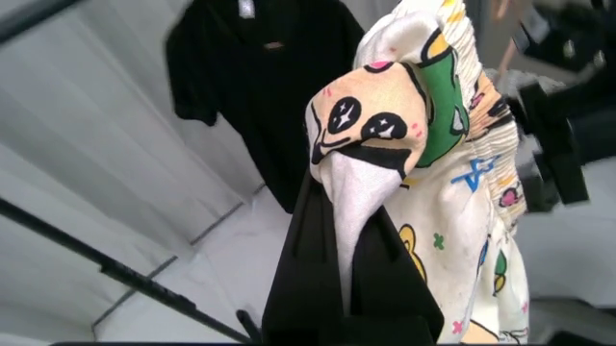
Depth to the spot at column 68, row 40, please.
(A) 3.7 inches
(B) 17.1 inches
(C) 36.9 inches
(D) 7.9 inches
C
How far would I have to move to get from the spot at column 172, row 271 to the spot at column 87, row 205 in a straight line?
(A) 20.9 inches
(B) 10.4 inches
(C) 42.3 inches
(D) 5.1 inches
A
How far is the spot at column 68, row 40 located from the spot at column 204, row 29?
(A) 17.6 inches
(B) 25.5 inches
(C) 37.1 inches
B
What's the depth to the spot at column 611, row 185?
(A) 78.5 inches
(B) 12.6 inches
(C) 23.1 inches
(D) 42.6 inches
D
